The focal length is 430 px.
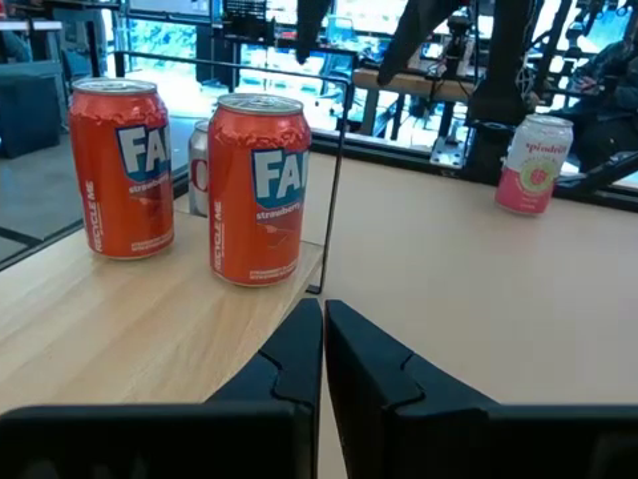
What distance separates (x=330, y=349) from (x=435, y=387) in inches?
1.19

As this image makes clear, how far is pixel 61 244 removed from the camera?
12.56 inches

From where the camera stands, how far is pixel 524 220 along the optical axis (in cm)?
62.2

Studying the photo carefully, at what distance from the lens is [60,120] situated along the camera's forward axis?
3115mm

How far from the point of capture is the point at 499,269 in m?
0.487

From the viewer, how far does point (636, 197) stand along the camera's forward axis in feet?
2.359

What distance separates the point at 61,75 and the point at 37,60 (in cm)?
18.6

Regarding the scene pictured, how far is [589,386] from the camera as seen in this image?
336 millimetres

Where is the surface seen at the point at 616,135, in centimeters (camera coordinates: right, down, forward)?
(160.0, -56.5, 246.3)

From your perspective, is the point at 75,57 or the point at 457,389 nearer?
the point at 457,389

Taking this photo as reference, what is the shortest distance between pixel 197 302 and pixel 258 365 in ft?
0.723

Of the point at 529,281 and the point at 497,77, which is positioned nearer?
the point at 529,281

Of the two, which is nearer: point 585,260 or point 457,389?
point 457,389

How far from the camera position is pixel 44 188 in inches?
94.09

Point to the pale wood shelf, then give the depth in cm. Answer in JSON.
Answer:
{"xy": [52, 331], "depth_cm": 23.5}

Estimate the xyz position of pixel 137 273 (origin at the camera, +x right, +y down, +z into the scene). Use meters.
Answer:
(-0.131, 0.024, 0.299)

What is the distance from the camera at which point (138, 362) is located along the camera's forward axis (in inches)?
8.76

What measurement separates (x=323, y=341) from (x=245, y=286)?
224 millimetres
